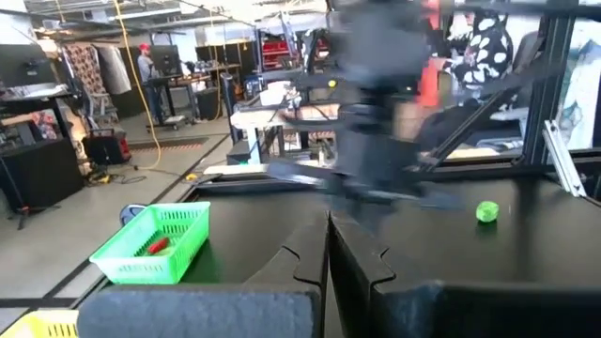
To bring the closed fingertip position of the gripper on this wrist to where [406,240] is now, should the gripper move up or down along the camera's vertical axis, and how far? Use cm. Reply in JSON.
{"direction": "down", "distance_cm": 8.4}

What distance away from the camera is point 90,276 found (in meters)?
1.880

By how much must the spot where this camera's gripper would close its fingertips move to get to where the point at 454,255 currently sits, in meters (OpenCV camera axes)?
(0.194, 0.095, 0.299)

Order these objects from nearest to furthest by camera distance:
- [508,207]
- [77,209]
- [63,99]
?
[508,207], [77,209], [63,99]

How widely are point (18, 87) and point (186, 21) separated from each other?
2.215 m

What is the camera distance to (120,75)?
4.292m

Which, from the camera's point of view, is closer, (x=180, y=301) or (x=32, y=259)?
(x=180, y=301)

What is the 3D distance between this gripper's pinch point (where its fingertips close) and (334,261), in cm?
2.2

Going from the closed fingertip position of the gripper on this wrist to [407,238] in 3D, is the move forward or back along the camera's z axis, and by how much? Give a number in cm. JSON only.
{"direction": "forward", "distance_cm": 34.6}

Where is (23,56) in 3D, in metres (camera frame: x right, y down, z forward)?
(-2.947, -1.213, 3.188)

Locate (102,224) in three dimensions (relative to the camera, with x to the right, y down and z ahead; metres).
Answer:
(-1.651, 0.441, 2.492)

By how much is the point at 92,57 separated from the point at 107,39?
1.275 ft

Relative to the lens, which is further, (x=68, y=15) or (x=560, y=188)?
(x=68, y=15)

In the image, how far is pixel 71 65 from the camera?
384.1 centimetres

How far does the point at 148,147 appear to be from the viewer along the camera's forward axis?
4391 millimetres

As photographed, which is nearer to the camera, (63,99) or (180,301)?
(180,301)

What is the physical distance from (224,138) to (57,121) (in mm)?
1939

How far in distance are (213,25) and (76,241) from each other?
3457 mm

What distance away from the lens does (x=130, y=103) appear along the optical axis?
4.696 m

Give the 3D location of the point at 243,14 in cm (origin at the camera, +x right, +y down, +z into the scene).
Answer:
(-85.6, -228.4, 440.1)

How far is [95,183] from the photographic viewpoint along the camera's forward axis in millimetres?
3374

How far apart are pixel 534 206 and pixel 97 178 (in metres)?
3.917

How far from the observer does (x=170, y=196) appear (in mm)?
2885

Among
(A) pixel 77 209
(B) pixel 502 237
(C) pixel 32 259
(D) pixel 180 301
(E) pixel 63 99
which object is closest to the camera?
(D) pixel 180 301

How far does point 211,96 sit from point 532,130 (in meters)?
4.726

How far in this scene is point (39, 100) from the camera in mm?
3314

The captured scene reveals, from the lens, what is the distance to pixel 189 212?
512 millimetres
